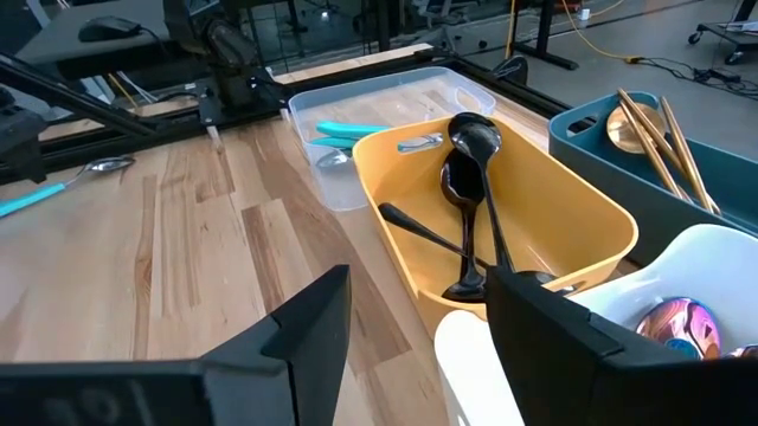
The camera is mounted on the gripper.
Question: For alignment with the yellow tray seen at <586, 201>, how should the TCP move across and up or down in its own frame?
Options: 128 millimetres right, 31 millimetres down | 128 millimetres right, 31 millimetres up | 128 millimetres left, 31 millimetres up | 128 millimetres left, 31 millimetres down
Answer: 128 millimetres right, 31 millimetres down

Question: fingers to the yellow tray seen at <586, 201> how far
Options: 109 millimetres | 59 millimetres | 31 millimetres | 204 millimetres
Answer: 204 millimetres

